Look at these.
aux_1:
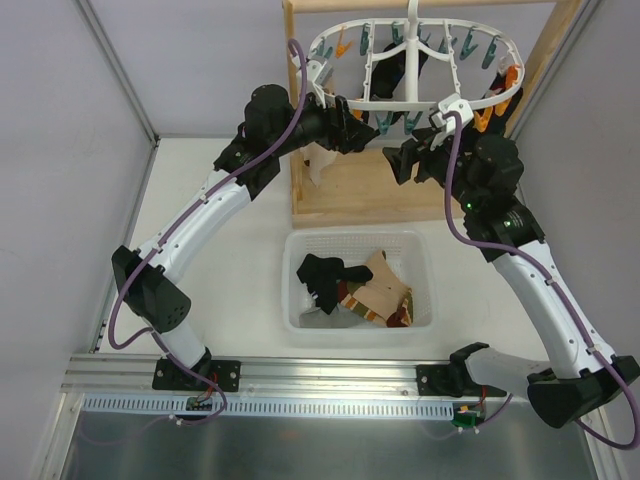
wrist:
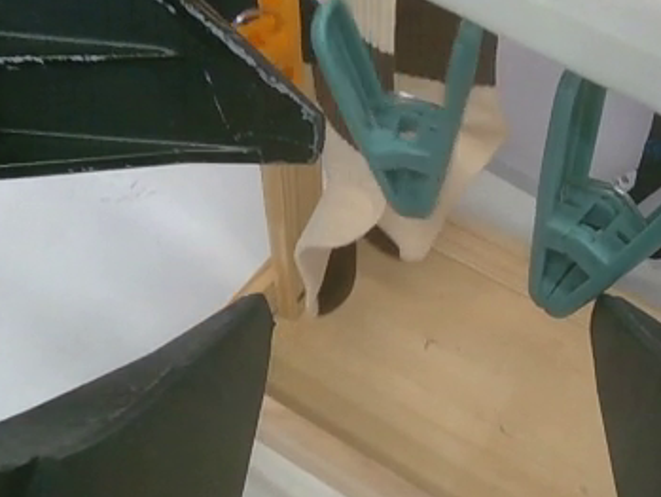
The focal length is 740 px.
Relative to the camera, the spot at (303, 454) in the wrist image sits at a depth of 53.7cm.
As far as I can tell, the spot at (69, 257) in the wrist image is 67.8cm from the camera.
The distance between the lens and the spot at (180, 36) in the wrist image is 15.3cm.
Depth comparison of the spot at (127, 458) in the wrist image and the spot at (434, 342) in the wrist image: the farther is the spot at (434, 342) in the wrist image.
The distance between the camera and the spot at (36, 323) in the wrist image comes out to 63.6cm.
